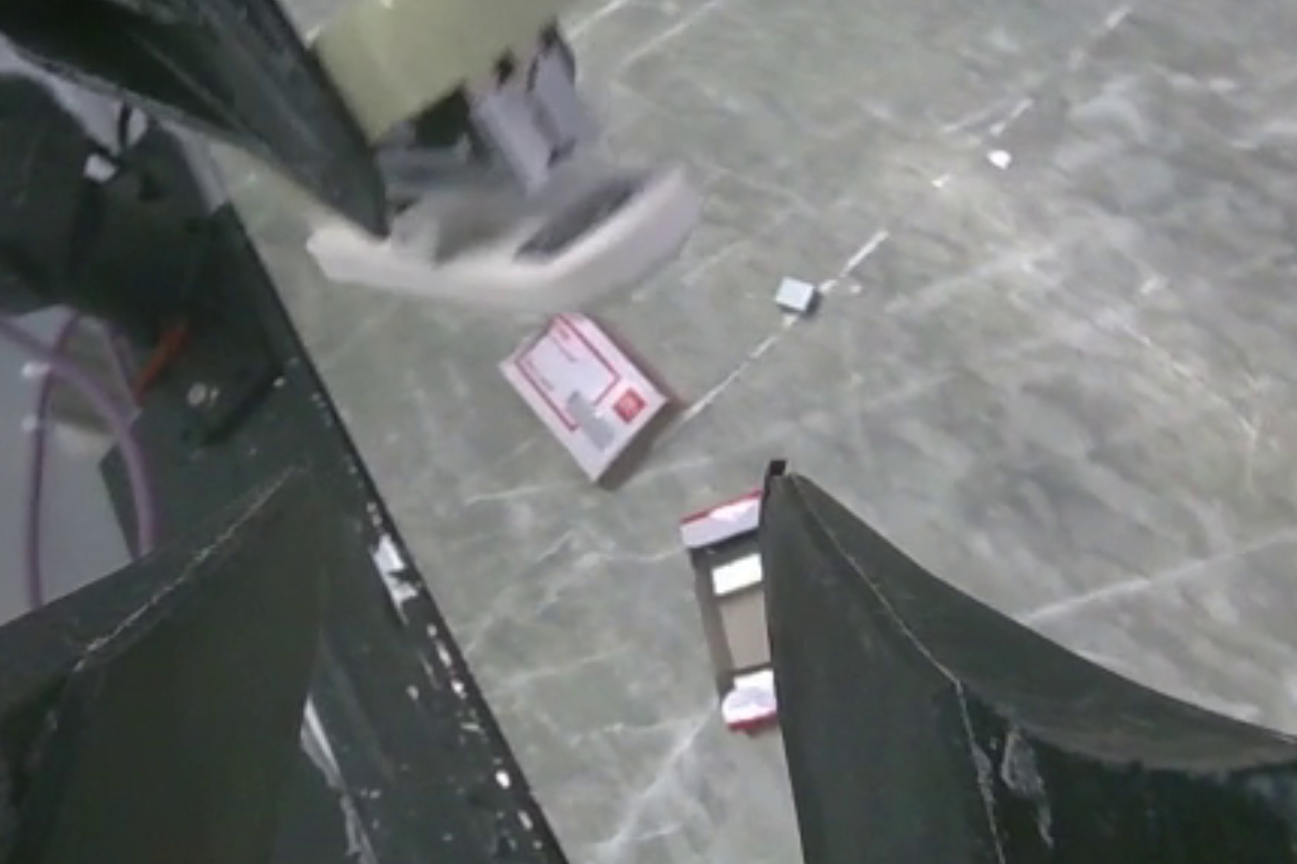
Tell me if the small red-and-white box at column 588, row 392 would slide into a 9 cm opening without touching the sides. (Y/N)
Y
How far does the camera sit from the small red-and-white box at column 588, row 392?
I'd estimate 16.7 in.
